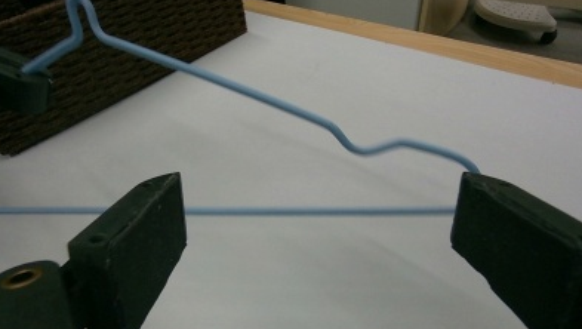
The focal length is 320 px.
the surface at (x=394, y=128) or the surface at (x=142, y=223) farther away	the surface at (x=394, y=128)
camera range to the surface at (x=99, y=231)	6.5 cm
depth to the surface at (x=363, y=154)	29.2 cm
